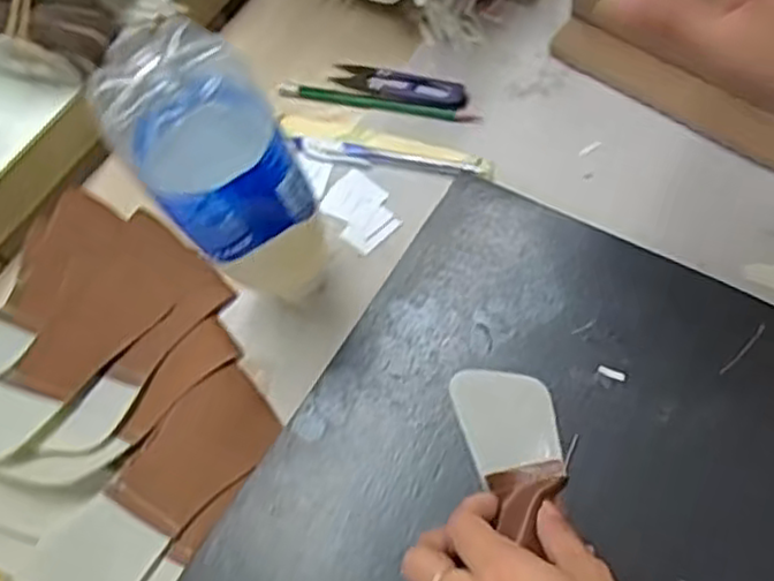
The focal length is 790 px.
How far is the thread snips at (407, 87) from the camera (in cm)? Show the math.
Edge pixels: (330, 77), (467, 103)
True span across the view ≈ 9.9 cm
Apparent span = √((467 - 330)² + (103 - 77)²) = 139 px
Distance = focal length × true span / apparent span = 790 × 9.9 / 139 = 56.3 cm
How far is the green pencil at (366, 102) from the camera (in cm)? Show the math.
Edge pixels: (278, 88), (480, 120)
True span across the view ≈ 14.2 cm
Apparent span = √((480 - 278)² + (120 - 88)²) = 205 px
Distance = focal length × true span / apparent span = 790 × 14.2 / 205 = 54.7 cm
